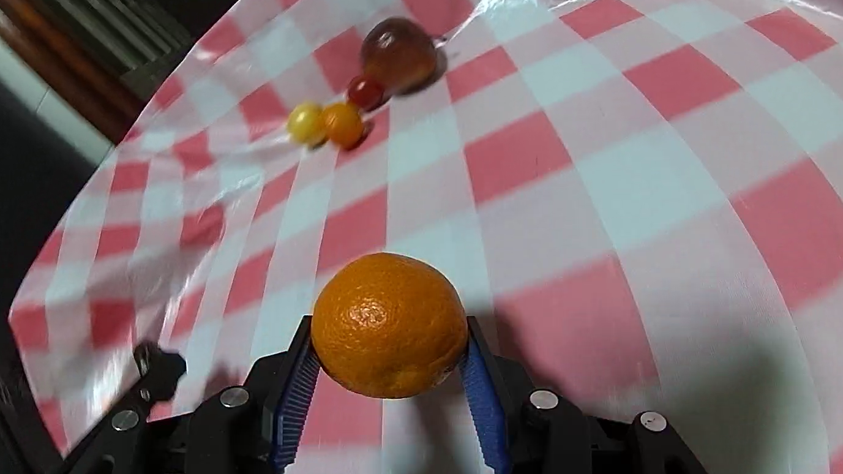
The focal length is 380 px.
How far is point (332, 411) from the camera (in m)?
0.17
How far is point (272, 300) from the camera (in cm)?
26.4
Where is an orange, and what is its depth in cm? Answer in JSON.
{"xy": [389, 327], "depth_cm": 9.9}
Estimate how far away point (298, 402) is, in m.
0.09
